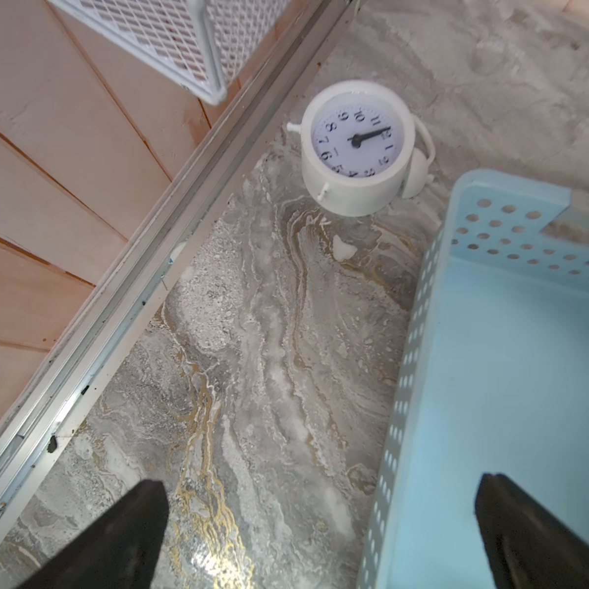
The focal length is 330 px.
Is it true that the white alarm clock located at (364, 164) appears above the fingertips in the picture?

Yes.

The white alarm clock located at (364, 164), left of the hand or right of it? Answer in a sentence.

Compared with the jaws, the white alarm clock located at (364, 164) is off to the right.

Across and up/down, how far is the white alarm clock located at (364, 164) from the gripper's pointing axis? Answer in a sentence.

Aligning the claw with the white alarm clock located at (364, 164) in the tool frame takes 3.2cm to the right and 6.2cm up.

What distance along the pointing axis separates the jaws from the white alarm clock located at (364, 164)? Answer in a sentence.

Ignoring sideways offset, the white alarm clock located at (364, 164) is ahead of the fingertips along the tool axis by 19.9cm.

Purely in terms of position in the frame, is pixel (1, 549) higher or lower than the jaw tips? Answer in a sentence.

In the frame, pixel (1, 549) appears lower than the jaw tips.

